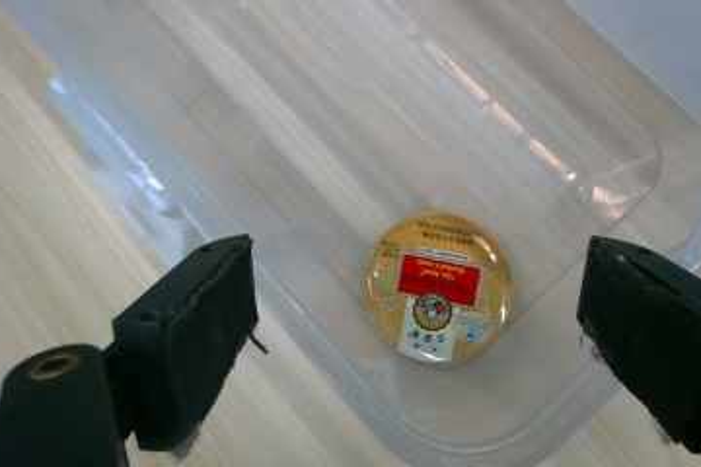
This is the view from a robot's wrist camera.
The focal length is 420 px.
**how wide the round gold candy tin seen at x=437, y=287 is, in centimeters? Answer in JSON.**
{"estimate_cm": 6.6}

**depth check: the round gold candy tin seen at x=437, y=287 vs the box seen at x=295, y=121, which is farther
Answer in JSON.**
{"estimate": "box"}

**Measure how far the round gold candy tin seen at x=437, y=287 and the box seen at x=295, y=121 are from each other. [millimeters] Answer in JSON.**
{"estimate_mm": 122}

